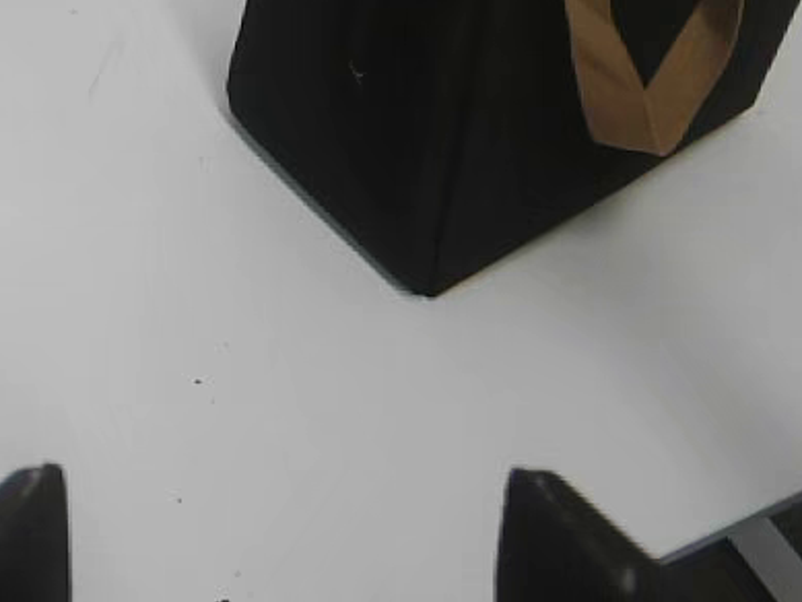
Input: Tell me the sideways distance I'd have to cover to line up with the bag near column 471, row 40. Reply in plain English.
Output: With respect to the gripper tips, the lateral displacement of the bag near column 471, row 40 is 7.1 cm right.
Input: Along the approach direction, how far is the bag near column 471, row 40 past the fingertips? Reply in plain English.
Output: In the pointing direction, the distance still to close between the jaws and the bag near column 471, row 40 is 27.5 cm.
